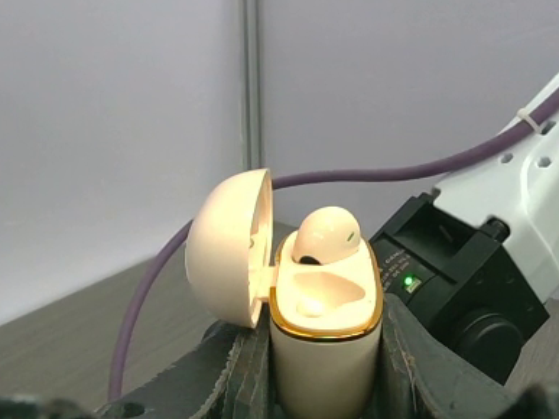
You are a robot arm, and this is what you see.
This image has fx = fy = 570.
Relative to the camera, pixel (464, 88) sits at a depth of 79.3 cm.
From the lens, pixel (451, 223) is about 24.4 cm away.
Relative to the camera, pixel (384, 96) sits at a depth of 87.6 cm.
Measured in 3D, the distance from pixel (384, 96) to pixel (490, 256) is 69.3 cm.
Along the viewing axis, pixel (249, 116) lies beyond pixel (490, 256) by 82.4 cm.
